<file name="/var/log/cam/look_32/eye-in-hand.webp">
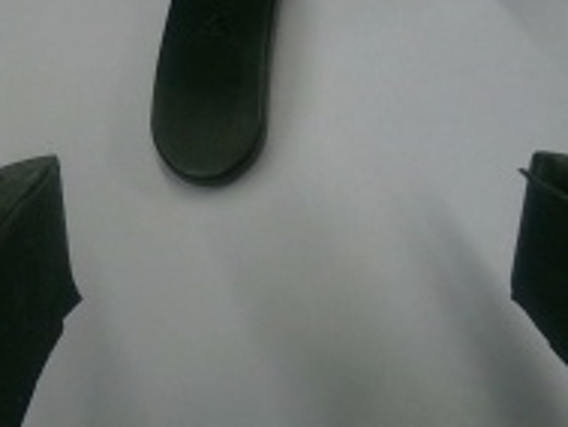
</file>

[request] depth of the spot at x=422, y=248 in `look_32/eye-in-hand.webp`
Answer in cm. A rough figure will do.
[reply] From where the picture was taken, the spot at x=422, y=248 in `look_32/eye-in-hand.webp` is about 13 cm away.
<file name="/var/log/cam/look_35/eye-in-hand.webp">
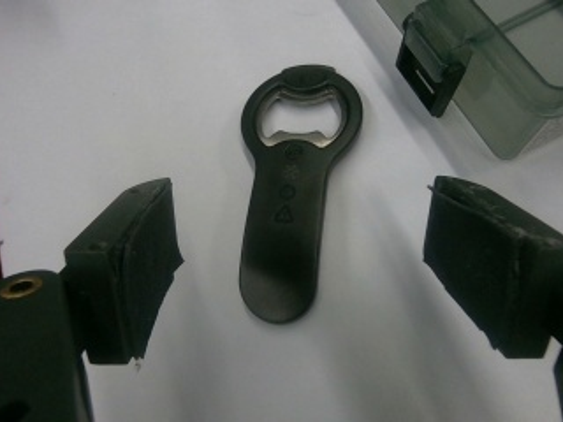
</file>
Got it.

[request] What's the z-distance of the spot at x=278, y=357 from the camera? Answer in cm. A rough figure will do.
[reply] Relative to the camera, the spot at x=278, y=357 sits at a depth of 12 cm.
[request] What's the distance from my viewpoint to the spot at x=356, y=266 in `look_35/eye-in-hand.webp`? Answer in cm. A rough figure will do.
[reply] As far as I can tell, the spot at x=356, y=266 in `look_35/eye-in-hand.webp` is 13 cm from the camera.
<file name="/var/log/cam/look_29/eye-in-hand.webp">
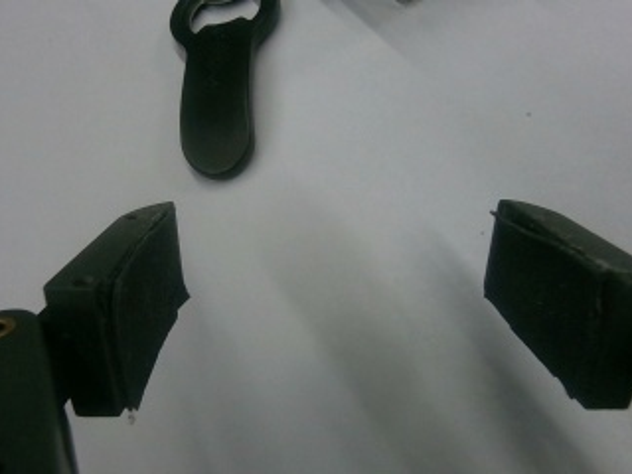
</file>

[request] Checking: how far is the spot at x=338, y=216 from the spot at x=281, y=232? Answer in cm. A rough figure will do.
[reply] The straight-line distance between the spot at x=338, y=216 and the spot at x=281, y=232 is 2 cm.
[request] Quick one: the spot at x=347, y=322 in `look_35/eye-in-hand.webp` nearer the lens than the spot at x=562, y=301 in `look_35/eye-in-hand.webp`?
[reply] Nope.
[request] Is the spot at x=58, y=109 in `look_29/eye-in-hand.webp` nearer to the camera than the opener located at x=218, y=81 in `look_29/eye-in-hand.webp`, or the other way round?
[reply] Between the opener located at x=218, y=81 in `look_29/eye-in-hand.webp` and the spot at x=58, y=109 in `look_29/eye-in-hand.webp`, the one closer to the camera is the opener located at x=218, y=81 in `look_29/eye-in-hand.webp`.
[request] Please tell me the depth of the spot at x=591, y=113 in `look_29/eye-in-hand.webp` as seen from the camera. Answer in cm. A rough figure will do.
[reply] The spot at x=591, y=113 in `look_29/eye-in-hand.webp` has a depth from the camera of 13 cm.
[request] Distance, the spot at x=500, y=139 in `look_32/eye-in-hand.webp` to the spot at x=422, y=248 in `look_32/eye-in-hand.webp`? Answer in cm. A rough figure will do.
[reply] Between the spot at x=500, y=139 in `look_32/eye-in-hand.webp` and the spot at x=422, y=248 in `look_32/eye-in-hand.webp`, the distance is 3 cm.
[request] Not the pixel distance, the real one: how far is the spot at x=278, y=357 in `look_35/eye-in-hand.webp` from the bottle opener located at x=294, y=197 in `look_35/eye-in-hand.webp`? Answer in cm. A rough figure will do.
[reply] The actual distance between the spot at x=278, y=357 in `look_35/eye-in-hand.webp` and the bottle opener located at x=294, y=197 in `look_35/eye-in-hand.webp` is close to 5 cm.
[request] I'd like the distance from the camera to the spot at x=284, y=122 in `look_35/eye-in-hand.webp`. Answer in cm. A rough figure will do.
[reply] From where the picture was taken, the spot at x=284, y=122 in `look_35/eye-in-hand.webp` is about 15 cm away.
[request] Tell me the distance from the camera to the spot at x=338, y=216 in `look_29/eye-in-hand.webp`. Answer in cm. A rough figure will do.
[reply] The estimated depth of the spot at x=338, y=216 in `look_29/eye-in-hand.webp` from the camera is 13 cm.
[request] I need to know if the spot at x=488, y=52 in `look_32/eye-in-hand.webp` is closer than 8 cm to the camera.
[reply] Nope.
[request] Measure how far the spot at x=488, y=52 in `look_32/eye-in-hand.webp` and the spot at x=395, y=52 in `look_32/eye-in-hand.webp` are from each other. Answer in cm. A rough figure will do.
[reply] The 3D distance between the spot at x=488, y=52 in `look_32/eye-in-hand.webp` and the spot at x=395, y=52 in `look_32/eye-in-hand.webp` comes to 2 cm.
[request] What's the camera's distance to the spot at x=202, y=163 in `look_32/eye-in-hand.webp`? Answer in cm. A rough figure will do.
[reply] The z-distance from the camera to the spot at x=202, y=163 in `look_32/eye-in-hand.webp` is 14 cm.
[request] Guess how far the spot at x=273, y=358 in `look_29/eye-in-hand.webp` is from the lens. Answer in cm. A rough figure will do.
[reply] The depth of the spot at x=273, y=358 in `look_29/eye-in-hand.webp` is 12 cm.
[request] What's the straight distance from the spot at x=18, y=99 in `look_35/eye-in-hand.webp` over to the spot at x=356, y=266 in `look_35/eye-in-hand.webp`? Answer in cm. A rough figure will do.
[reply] Straight-line distance, the spot at x=18, y=99 in `look_35/eye-in-hand.webp` to the spot at x=356, y=266 in `look_35/eye-in-hand.webp`: 18 cm.
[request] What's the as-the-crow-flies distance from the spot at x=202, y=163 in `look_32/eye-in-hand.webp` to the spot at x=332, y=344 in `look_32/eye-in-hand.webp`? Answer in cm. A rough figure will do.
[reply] The spot at x=202, y=163 in `look_32/eye-in-hand.webp` and the spot at x=332, y=344 in `look_32/eye-in-hand.webp` sit about 5 cm from each other.
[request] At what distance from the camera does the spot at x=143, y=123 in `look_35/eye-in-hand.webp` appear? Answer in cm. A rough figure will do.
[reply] The z-distance from the camera to the spot at x=143, y=123 in `look_35/eye-in-hand.webp` is 17 cm.
